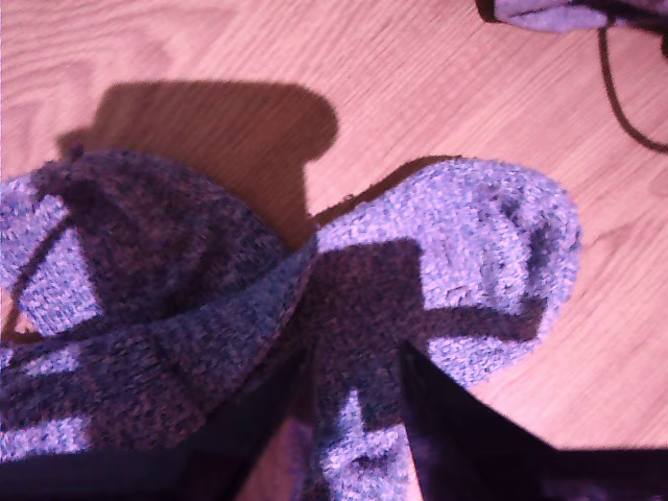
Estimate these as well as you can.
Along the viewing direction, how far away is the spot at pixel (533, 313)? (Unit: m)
0.172
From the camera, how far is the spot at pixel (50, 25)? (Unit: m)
0.181
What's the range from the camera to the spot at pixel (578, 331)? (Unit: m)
0.198
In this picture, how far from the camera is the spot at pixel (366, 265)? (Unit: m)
0.174
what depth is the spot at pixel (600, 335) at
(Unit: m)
0.199
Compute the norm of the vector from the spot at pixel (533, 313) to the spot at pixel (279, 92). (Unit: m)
0.130
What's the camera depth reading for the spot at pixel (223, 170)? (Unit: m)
0.186
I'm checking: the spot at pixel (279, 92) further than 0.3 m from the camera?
no
